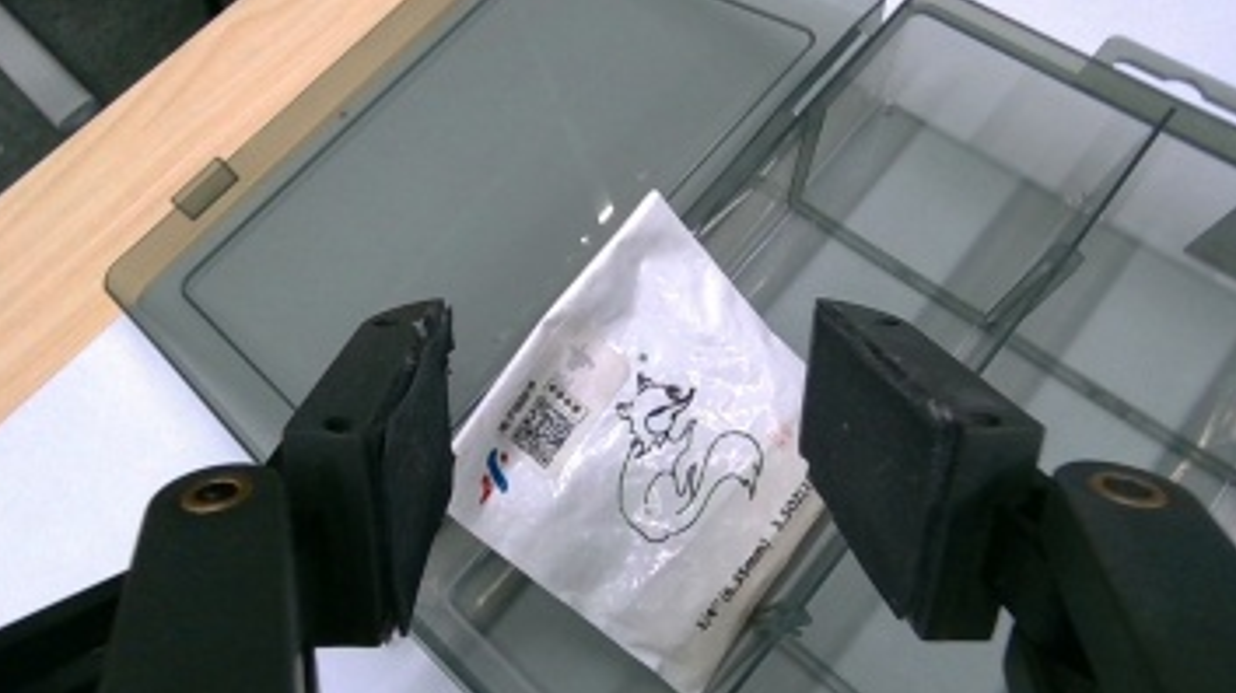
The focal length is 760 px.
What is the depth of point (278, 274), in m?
0.220
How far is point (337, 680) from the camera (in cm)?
18.1
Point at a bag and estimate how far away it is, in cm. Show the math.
Pixel: (628, 477)
Edge pixels: (555, 592), (763, 324)
Size in the image = sqrt((763 - 555)^2 + (592 - 324)^2) = 339 px
True size: about 7.4 cm
Distance from the camera = focal length * true size / size in the image = 760 * 7.4 / 339 = 16.6 cm
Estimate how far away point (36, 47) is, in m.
1.129
